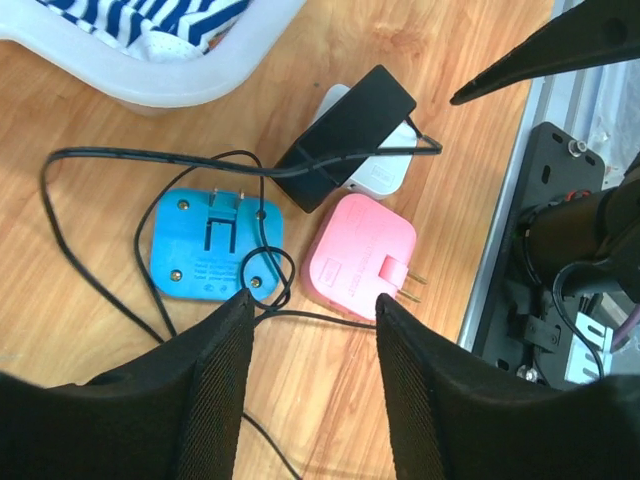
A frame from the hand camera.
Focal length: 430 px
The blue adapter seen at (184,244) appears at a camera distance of 0.21 meters.
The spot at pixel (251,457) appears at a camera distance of 0.22 meters.
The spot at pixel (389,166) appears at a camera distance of 0.26 meters.
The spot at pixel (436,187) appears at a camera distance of 0.29 meters.
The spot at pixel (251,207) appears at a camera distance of 0.23 meters.
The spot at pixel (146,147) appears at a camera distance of 0.23 meters.
